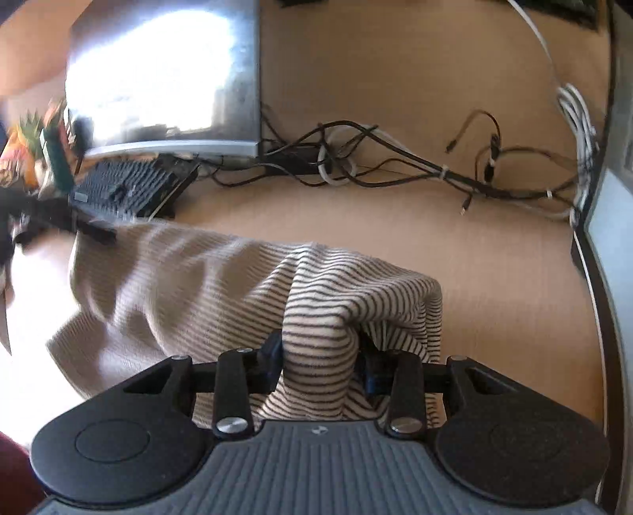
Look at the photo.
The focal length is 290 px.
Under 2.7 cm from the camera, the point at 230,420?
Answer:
No
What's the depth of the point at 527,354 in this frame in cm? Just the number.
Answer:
18.1
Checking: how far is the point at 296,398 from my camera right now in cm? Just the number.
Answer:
10.4
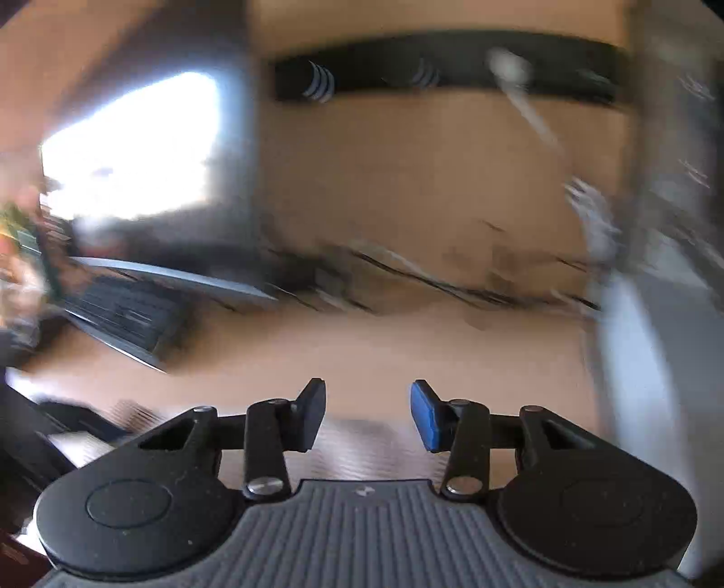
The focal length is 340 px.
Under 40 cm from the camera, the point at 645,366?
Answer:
Yes
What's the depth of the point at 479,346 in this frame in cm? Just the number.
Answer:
37.4
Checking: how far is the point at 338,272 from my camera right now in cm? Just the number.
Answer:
48.1
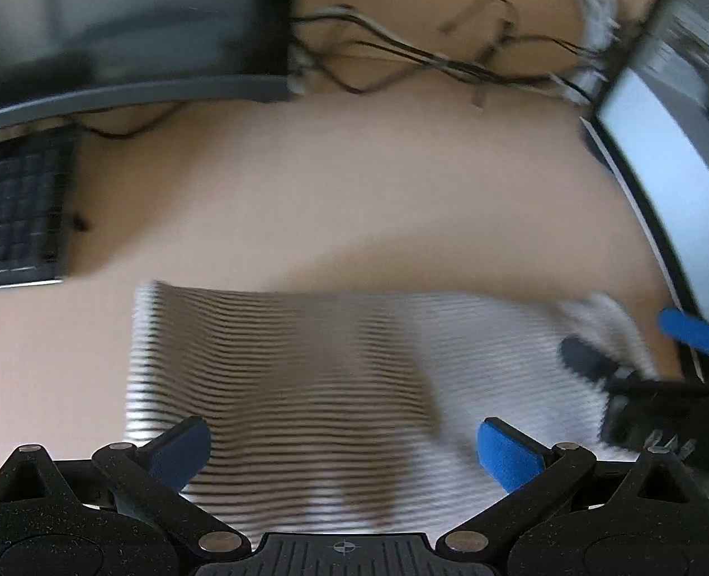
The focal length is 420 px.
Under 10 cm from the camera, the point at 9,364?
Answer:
No
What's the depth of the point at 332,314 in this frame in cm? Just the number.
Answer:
22.1
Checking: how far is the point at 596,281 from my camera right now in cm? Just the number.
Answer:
31.7
